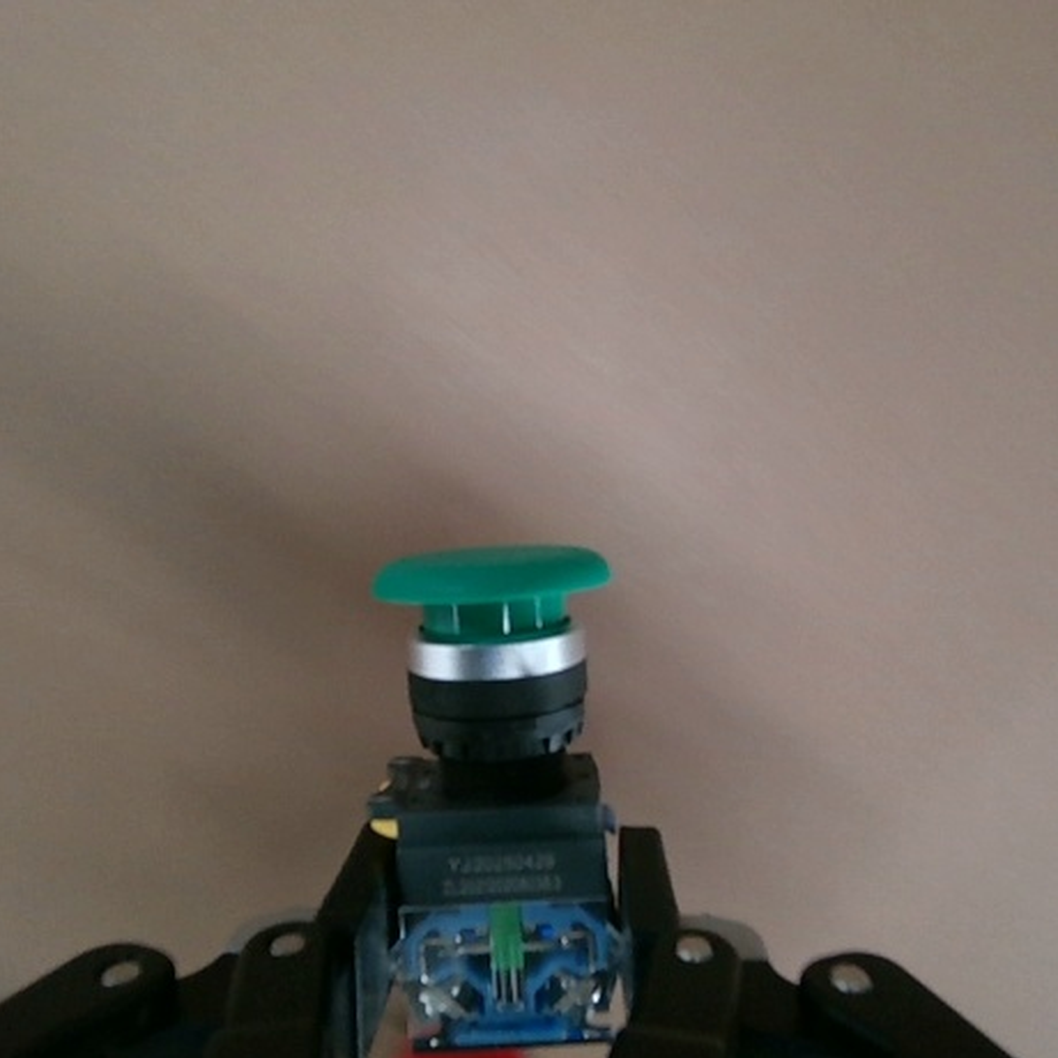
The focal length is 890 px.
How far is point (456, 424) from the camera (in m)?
0.22
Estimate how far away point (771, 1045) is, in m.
0.11
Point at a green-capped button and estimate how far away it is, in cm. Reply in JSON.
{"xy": [481, 596], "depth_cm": 13.4}
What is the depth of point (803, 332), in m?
0.23
